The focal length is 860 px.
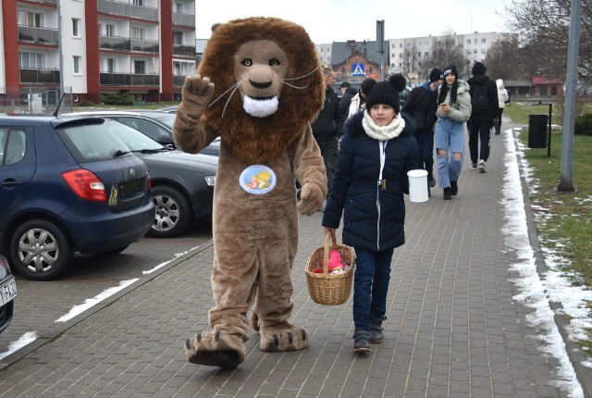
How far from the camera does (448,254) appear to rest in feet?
31.8

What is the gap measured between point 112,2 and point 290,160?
58408mm

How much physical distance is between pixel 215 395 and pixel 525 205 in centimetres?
889

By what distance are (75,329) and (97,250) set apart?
1.94 meters

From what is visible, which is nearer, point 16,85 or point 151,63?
point 16,85

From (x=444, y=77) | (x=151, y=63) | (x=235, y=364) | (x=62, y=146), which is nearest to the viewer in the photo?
(x=235, y=364)

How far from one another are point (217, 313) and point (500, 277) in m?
3.71

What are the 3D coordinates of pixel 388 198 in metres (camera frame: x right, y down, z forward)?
(0.65, 0.00, 6.04)

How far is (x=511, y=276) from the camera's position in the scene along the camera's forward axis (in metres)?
8.52

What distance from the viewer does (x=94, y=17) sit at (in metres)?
59.3

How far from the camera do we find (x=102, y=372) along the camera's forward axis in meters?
5.74

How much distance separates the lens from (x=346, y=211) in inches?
242

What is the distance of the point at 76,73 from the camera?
58.2 metres

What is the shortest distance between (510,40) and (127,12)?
118 feet

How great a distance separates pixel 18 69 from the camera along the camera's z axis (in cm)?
5134

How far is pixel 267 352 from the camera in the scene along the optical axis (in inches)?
239

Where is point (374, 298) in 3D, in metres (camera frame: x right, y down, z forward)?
(0.57, 0.73, 6.30)

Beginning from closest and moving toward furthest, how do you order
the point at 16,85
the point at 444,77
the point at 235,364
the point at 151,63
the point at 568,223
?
1. the point at 235,364
2. the point at 568,223
3. the point at 444,77
4. the point at 16,85
5. the point at 151,63

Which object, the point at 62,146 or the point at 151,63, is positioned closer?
the point at 62,146

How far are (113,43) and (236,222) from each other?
5828 centimetres

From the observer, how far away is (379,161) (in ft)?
19.8

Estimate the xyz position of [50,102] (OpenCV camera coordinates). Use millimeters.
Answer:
(-11032, -4342, 38781)
